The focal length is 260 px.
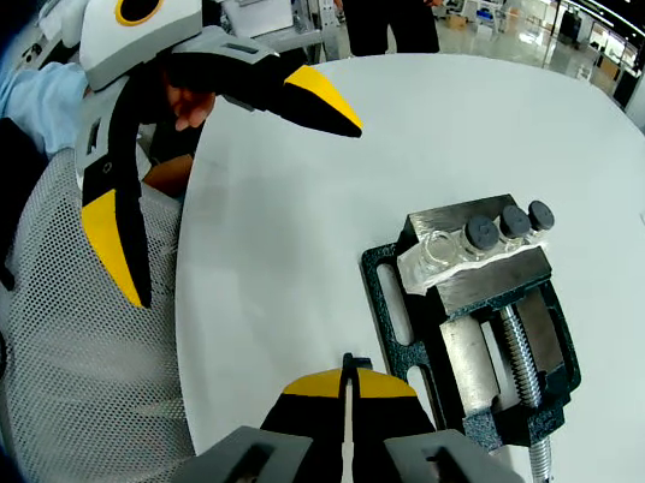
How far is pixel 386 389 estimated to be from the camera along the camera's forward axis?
0.276ft

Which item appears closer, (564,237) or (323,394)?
(323,394)

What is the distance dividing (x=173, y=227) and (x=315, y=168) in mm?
157

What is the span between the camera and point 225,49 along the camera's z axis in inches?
3.98

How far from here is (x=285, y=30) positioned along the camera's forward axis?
736mm

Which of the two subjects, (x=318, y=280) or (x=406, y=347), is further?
(x=318, y=280)

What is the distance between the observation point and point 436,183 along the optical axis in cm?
20.0

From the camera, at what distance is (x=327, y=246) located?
0.611 feet

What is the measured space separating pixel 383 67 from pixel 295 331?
0.40m

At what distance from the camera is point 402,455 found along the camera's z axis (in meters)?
0.04

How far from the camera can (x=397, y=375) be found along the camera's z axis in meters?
0.13

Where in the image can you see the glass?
(433,252)

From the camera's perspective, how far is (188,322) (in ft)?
0.57

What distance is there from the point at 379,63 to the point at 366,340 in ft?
1.38

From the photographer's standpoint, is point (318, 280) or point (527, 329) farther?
point (318, 280)

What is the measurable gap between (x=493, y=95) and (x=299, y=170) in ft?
1.04

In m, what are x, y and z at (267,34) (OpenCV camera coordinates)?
(-0.248, -0.829, 0.753)

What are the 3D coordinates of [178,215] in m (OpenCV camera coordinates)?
(-0.154, -0.027, 0.240)
